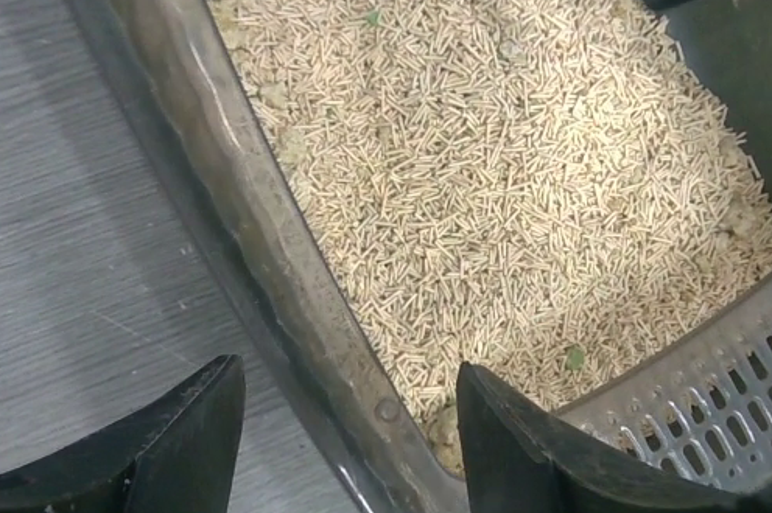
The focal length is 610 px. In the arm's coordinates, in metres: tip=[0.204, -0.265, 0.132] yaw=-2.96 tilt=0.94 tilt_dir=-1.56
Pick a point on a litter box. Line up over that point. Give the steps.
Litter box: at (769, 39)
Spot straight below the gripper: (324, 364)
Error right in the image ≈ 0.196 m
Error up in the image ≈ 0.135 m
Image right, in the arm's axes = (cos(yaw), sin(yaw)) = (cos(-2.96), sin(-2.96)) = (-0.984, -0.181)
Image up, in the arm's axes = (-sin(yaw), cos(yaw)) = (0.181, -0.984)
Move = error right · image right + error up · image up = 0.196 · (-0.984, -0.181) + 0.135 · (0.181, -0.984) = (-0.168, -0.168) m
Target = tip + move = (0.204, -0.265) + (-0.168, -0.168) = (0.036, -0.433) m
Distance to move = √((-0.168)² + (-0.168)²) = 0.238 m
Lined up before moving (within 0.02 m)? 0.238 ≥ 0.02, so no
